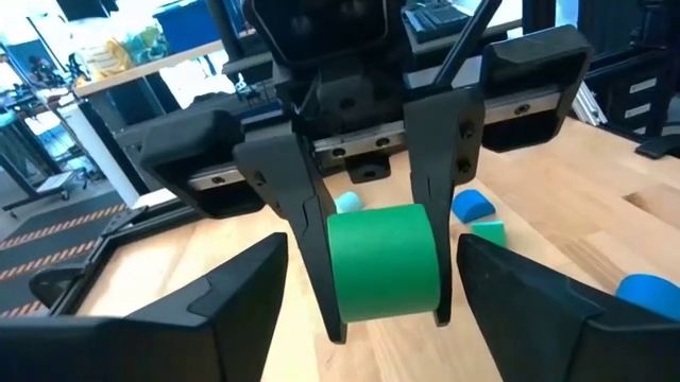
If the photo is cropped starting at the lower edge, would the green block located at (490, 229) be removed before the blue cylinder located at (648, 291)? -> No.
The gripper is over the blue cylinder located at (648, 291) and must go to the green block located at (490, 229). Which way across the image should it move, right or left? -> Left.
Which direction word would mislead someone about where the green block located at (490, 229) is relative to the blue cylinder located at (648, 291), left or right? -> Right.
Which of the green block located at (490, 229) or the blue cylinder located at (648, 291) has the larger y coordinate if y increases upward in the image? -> The green block.
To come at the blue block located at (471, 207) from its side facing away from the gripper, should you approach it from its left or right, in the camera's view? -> Right.
